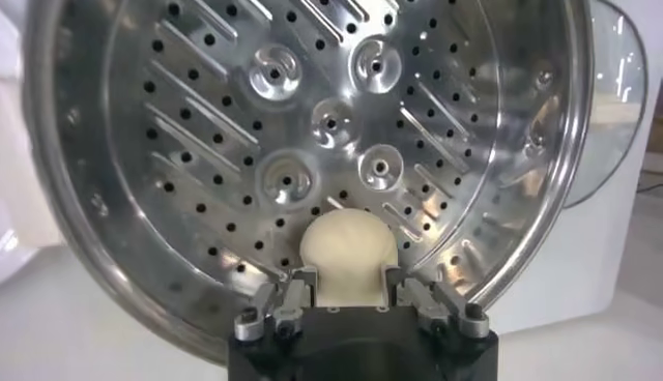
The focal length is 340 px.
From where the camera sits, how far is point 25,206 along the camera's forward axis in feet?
0.54

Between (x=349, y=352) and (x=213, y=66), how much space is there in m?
0.18

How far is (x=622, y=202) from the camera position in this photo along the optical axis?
558mm

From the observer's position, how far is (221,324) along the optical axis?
0.20 m

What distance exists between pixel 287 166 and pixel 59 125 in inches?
5.13

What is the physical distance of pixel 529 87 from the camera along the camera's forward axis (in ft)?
0.81

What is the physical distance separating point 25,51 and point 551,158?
11.45 inches

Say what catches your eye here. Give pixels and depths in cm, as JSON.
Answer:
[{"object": "perforated tray", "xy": [312, 156], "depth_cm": 24.8}]

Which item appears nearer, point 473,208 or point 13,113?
point 13,113

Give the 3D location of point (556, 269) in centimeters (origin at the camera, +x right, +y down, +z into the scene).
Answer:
(36.1, 11.8, 54.9)

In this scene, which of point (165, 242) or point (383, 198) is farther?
point (383, 198)

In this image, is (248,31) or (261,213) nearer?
(248,31)

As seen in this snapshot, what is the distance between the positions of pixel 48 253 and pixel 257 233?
25.6cm

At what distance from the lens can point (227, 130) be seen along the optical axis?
0.746 ft

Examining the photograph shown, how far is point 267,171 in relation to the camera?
0.792ft

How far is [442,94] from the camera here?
264 millimetres

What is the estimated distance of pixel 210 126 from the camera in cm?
22.3

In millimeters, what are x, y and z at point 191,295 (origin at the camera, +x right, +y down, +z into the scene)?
(-88, 61, 209)
